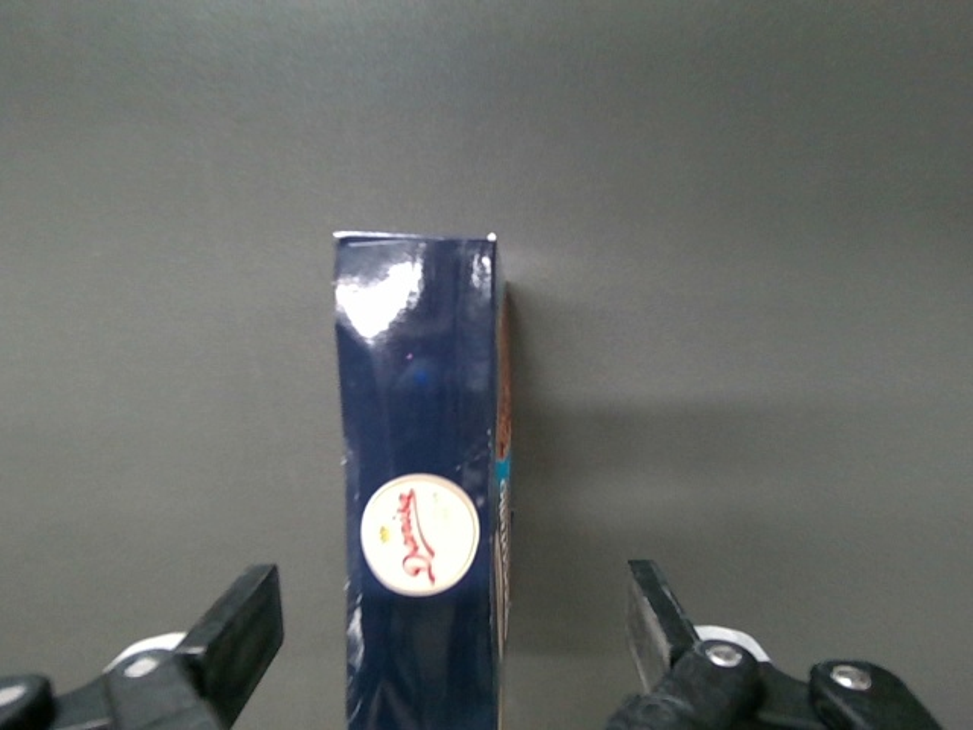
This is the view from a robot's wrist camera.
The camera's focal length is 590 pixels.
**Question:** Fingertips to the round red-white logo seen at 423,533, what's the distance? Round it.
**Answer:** The gap is 2cm.

